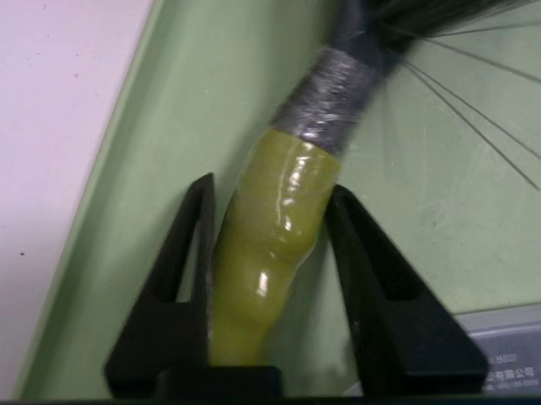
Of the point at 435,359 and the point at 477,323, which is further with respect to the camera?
the point at 477,323

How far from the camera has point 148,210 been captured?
12.5cm

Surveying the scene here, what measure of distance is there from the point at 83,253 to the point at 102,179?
0.03 m

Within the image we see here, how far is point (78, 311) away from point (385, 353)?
99mm

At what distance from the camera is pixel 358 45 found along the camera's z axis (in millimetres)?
125

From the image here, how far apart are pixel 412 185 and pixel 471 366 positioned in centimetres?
7.3

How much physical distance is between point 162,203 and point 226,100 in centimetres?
4.4

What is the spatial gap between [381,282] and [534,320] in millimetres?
62

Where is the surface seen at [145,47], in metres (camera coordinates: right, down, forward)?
(-0.045, -0.056, 0.127)

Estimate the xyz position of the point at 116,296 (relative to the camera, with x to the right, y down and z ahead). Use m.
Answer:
(-0.054, 0.033, 0.122)

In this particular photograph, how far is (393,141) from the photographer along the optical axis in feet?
0.45

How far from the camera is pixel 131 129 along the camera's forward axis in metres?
0.13

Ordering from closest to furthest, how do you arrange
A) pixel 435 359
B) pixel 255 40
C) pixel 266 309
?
pixel 435 359, pixel 266 309, pixel 255 40

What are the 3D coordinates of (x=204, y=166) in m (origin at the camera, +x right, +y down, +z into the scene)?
(-0.024, -0.013, 0.129)

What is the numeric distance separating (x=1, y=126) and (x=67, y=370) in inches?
3.52

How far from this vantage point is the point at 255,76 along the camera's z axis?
0.13m

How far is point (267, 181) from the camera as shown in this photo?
0.384 feet

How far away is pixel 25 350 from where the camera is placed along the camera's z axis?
0.12m

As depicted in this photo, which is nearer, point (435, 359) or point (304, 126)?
point (435, 359)

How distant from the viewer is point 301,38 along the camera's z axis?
13.6 cm

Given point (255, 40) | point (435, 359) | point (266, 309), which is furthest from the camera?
point (255, 40)

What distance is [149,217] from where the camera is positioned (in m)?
0.12
